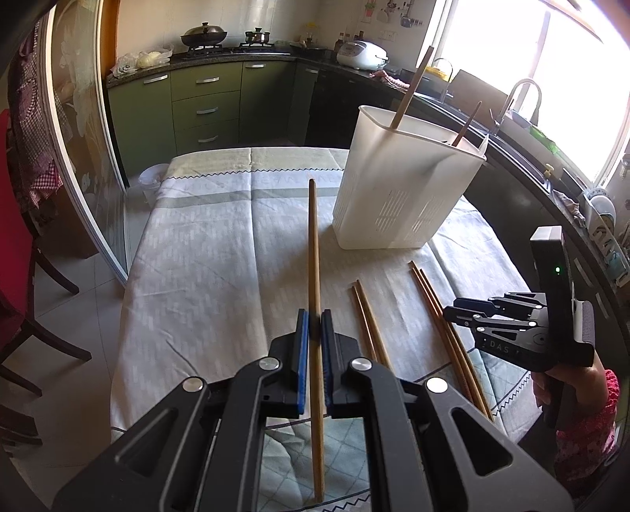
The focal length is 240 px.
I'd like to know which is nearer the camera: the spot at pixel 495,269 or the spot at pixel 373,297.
It looks like the spot at pixel 373,297 is nearer.

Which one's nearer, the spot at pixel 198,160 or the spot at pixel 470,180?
The spot at pixel 470,180, it seems.

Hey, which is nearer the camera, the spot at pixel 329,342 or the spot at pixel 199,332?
The spot at pixel 329,342 is nearer the lens.

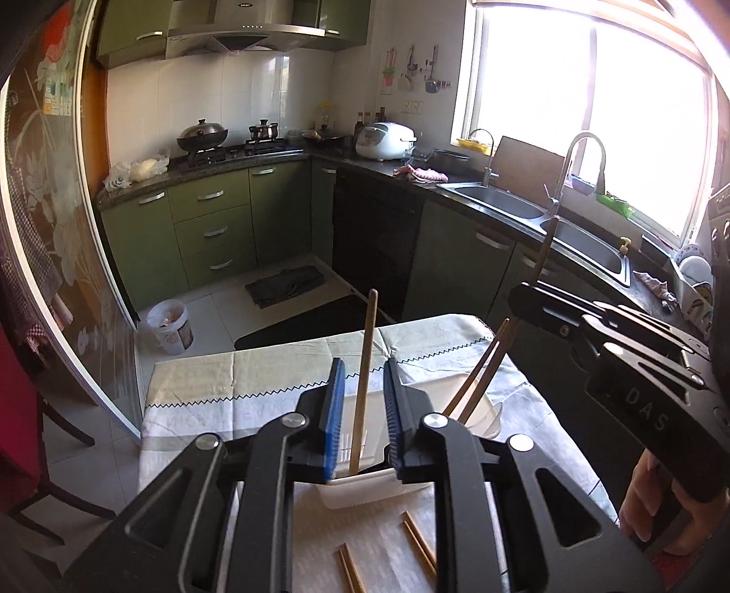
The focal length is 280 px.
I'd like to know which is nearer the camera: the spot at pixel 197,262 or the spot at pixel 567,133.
It looks like the spot at pixel 567,133 is nearer.

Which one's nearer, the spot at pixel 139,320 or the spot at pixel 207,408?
The spot at pixel 207,408, it seems.

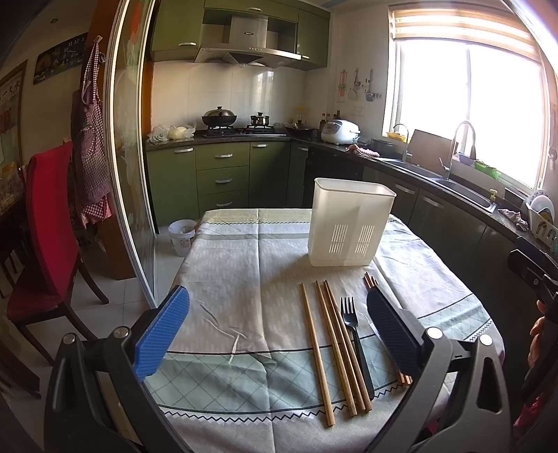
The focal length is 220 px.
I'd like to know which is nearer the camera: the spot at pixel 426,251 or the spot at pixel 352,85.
It looks like the spot at pixel 426,251 is nearer.

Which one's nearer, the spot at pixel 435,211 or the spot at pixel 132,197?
The spot at pixel 435,211, it seems.

